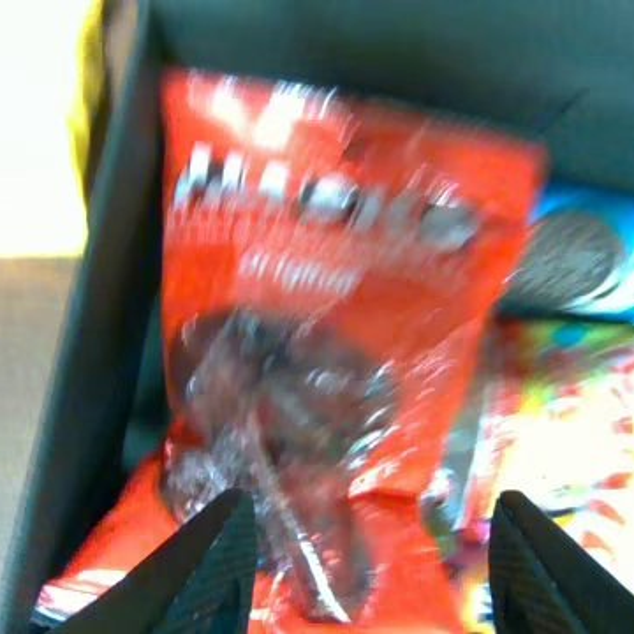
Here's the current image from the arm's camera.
- Using only one horizontal arrow key, which one, right or left, walks a crosshair from the red snack packet at (312, 300) onto the blue cookie packet at (594, 265)?
= right
- Taking x as the pixel column, increasing rightward, which object would argmin over x return: the red snack packet at (312, 300) or the blue cookie packet at (594, 265)?
= the red snack packet
